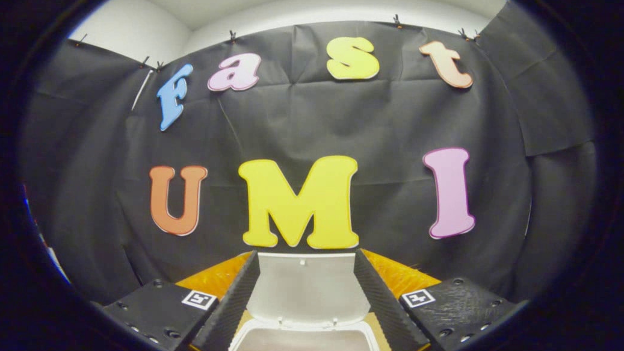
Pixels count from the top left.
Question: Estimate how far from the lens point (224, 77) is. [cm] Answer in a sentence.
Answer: Point (224, 77) lies at roughly 61.9 cm from the camera.

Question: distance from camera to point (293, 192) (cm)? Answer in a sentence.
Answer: The camera is separated from point (293, 192) by 54.3 cm.

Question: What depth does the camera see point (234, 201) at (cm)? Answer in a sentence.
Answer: The distance from the camera to point (234, 201) comes out to 56.0 cm.

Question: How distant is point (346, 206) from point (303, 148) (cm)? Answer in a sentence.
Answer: The real-world distance between point (303, 148) and point (346, 206) is approximately 22.5 cm.

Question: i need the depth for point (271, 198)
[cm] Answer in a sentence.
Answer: The photo places point (271, 198) at a depth of 54.8 cm.

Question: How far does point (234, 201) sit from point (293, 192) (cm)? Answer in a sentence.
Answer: Between point (293, 192) and point (234, 201), the distance is 19.1 cm.

